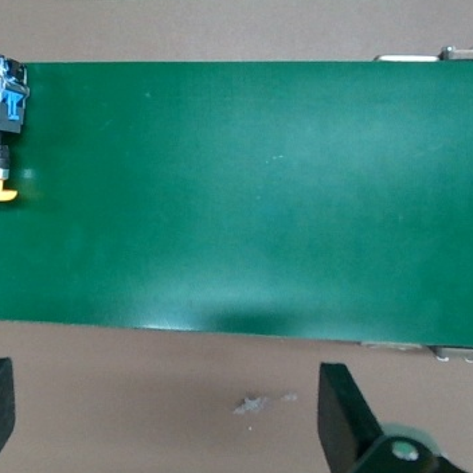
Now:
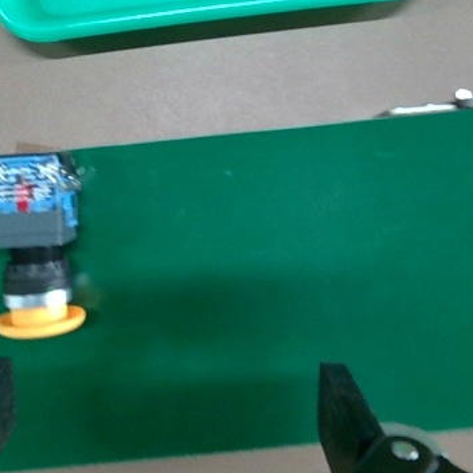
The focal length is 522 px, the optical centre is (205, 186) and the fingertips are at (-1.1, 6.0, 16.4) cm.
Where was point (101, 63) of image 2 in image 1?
[144, 6]
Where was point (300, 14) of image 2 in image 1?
out of view
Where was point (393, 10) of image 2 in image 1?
out of view
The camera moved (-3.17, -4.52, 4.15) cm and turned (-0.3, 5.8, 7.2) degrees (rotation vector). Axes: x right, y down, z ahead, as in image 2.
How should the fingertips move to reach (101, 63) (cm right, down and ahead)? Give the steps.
Same point in image 1: (144, 6)
Lens distortion: small
With the camera's turn undone = (144, 6) rotated by (0.3, -5.8, -7.2) degrees = (67, 12)
Disparity in y = 12 - 63 = -51 px
Pixels from centre = 12 - 186 = -174 px
Depth = (focal length * move down - pixels from centre * move ahead) / disparity = (522 * (-4.52) - (-174) * 4.15) / (-51) = (-2359.44 - (-722.1)) / (-51) = -1637.34 / (-51) = 32.1 cm
Right of the camera = (x - centre x) * depth / focal length = (101 - 205) * 32.1 / 522 = -6.4 cm
Down from the camera = (y - centre y) * depth / focal length = (63 - 186) * 32.1 / 522 = -7.6 cm
Offset = (right, down, depth) - fingertips = (-6.4, -7.6, 32.1) - (-1.1, 6.0, 16.4) = (-5.3, -13.6, 15.7) cm
Between the fingers? no
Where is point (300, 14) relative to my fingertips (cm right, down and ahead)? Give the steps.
Same point in image 1: out of view, so can't triangulate
Depth ≈ 31.3 cm
Right of the camera = (x - centre x) * depth / focal length = (300 - 205) * 31.3 / 522 = 5.7 cm
Down from the camera = (y - centre y) * depth / focal length = (14 - 186) * 31.3 / 522 = -10.3 cm
Offset = (right, down, depth) - fingertips = (5.7, -10.3, 31.3) - (-1.1, 6.0, 16.4) = (6.8, -16.3, 14.9) cm
Between the fingers? no
